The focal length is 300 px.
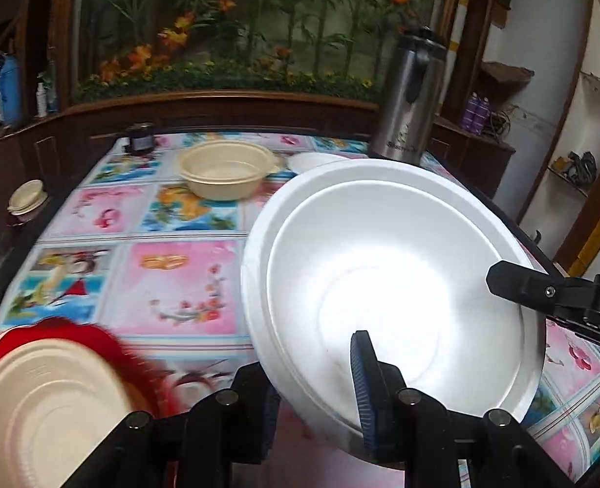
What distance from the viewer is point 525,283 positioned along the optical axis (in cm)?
11.5

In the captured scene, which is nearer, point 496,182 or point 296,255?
point 296,255

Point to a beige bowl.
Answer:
[225, 176]

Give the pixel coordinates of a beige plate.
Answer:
(39, 425)

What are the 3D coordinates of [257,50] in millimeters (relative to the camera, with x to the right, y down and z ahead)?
(-199, -865, 1141)

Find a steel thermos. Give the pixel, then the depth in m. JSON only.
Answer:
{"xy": [411, 98], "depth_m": 0.487}

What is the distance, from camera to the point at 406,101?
51.7cm

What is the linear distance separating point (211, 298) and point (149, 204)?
0.203 meters

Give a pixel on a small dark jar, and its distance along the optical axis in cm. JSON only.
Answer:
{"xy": [139, 137], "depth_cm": 49.9}

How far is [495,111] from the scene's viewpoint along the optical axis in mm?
1353

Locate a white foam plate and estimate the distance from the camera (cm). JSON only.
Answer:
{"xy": [391, 283], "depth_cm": 16.7}

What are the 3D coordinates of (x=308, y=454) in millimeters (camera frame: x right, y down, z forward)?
(4, 143, 168)

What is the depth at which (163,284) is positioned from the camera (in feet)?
0.907

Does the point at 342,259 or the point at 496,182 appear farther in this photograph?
the point at 496,182

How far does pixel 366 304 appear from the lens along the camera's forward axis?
0.522ft

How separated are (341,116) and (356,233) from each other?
1.301 meters

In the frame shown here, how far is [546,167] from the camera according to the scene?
991 mm

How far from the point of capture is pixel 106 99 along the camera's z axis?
103.9 centimetres

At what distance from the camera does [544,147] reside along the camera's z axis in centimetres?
118.1

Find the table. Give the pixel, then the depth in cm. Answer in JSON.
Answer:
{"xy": [176, 283], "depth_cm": 28.1}

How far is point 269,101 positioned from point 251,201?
0.977m

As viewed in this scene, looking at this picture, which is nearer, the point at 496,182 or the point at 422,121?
the point at 422,121

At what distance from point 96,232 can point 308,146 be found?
17.79 inches
